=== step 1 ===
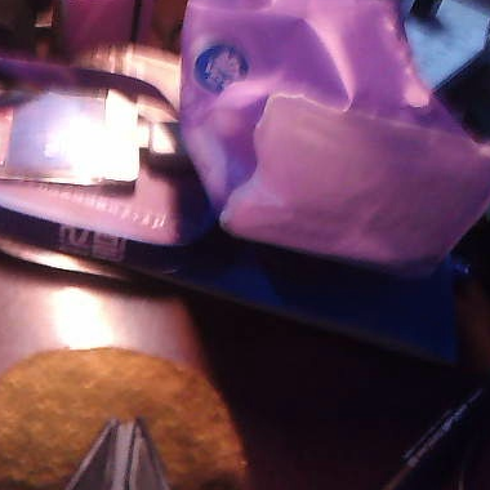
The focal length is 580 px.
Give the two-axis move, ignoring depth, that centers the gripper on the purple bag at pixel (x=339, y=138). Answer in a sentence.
The move is 5.8 cm right and 0.0 cm up.
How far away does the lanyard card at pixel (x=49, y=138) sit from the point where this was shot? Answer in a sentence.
I'd say 27.3 cm.
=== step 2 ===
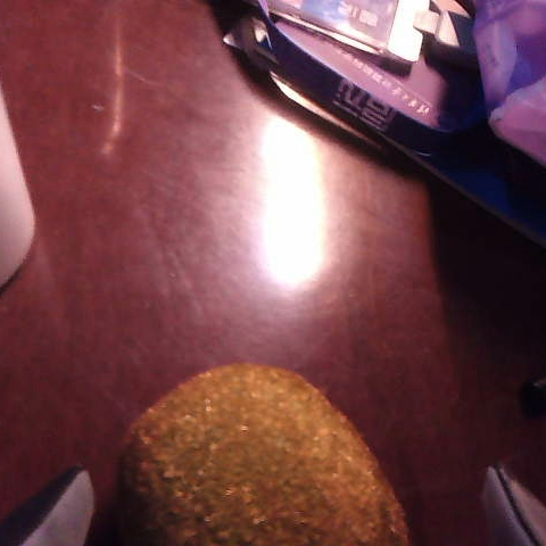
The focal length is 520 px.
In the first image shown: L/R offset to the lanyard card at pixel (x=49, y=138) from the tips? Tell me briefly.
Roughly 5.6 cm left for the lanyard card at pixel (x=49, y=138).
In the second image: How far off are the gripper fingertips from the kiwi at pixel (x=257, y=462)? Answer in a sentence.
It measures 1.1 cm.
